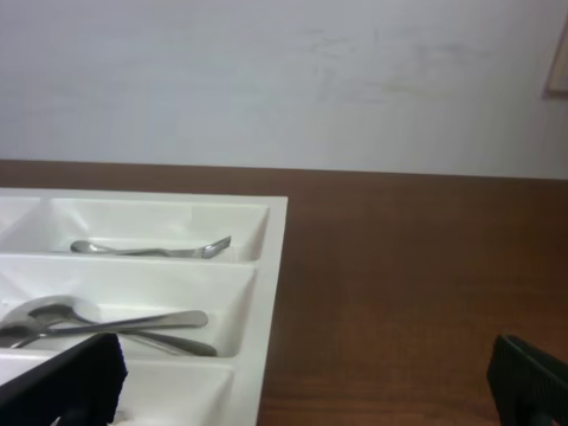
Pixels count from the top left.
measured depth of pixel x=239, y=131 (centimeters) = 61.0
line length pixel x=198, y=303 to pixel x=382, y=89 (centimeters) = 40.4
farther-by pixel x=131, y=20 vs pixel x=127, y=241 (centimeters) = 9.9
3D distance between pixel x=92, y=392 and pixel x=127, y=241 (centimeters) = 38.1
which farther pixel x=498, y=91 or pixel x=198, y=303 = pixel x=498, y=91
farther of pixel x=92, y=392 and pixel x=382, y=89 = pixel x=382, y=89
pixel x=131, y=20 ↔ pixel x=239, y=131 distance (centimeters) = 21.1
